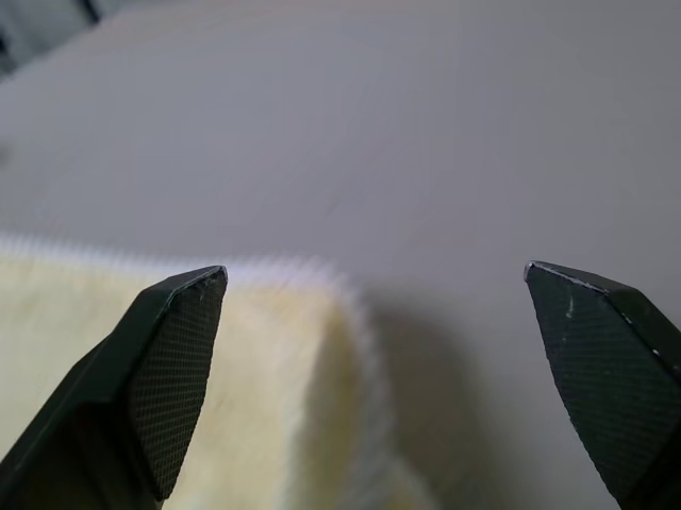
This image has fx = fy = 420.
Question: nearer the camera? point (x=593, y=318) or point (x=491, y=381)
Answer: point (x=593, y=318)

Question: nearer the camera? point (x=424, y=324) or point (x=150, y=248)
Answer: point (x=424, y=324)

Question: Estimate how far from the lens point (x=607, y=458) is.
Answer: 7.3 centimetres

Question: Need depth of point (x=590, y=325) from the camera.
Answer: 7.8 centimetres

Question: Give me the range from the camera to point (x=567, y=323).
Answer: 8.6 centimetres

